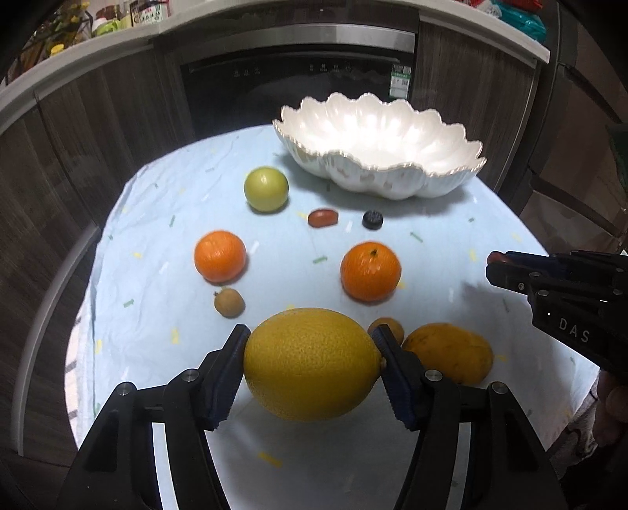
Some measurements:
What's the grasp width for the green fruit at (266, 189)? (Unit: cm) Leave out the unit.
4.7
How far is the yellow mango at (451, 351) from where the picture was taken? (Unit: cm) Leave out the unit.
12.5
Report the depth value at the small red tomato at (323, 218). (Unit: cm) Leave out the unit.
23.6
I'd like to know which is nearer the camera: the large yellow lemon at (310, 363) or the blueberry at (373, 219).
large yellow lemon
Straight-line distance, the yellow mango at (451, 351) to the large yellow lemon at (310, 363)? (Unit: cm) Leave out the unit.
10.2
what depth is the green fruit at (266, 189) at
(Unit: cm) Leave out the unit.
23.1
